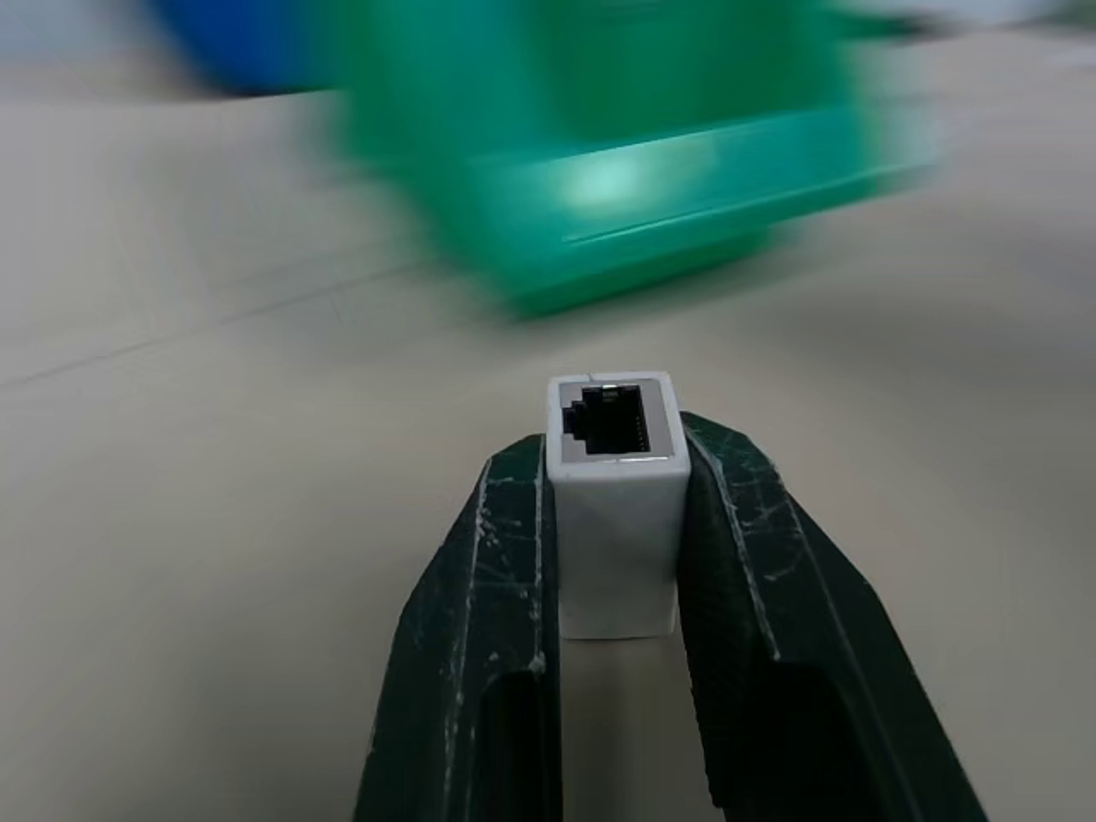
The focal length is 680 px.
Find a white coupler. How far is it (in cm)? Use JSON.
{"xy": [615, 512], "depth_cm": 8.3}
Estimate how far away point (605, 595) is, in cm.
9.0
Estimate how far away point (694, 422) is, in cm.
8.9
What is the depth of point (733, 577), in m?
0.064
